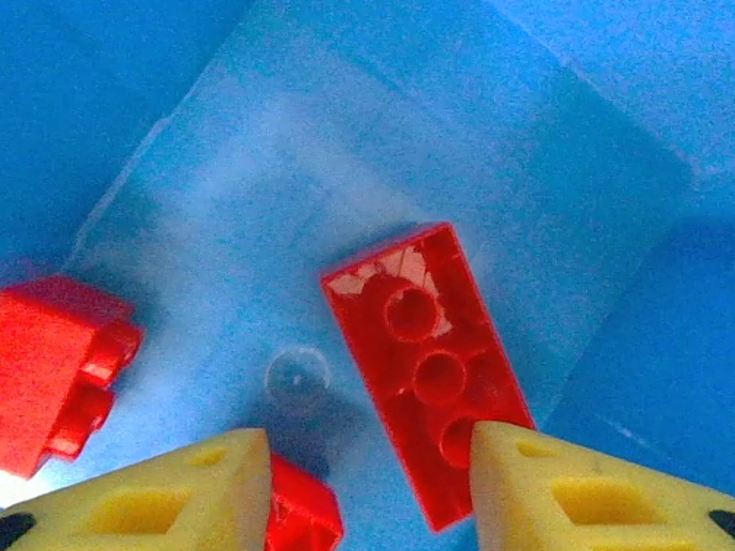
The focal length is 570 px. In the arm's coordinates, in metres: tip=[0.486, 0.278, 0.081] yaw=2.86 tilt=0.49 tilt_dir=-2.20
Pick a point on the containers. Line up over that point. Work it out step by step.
Containers: at (583, 18)
Where the gripper would land: (334, 382)
Offset right in the picture ≈ 0.058 m
Offset up in the picture ≈ 0.085 m
Picture right, in the arm's axes = (cos(yaw), sin(yaw)) = (cos(2.86), sin(2.86)) = (-0.961, 0.278)
Picture up, in the arm's axes = (-sin(yaw), cos(yaw)) = (-0.278, -0.961)
Move = offset right · picture right + offset up · picture up = 0.058 · (-0.961, 0.278) + 0.085 · (-0.278, -0.961) = (-0.079, -0.066) m
Goal = tip + move = (0.486, 0.278) + (-0.079, -0.066) = (0.407, 0.212) m
Distance to move = √((-0.079)² + (-0.066)²) = 0.103 m
Lined up before the move (within 0.02 m)? 0.103 ≥ 0.02, so no
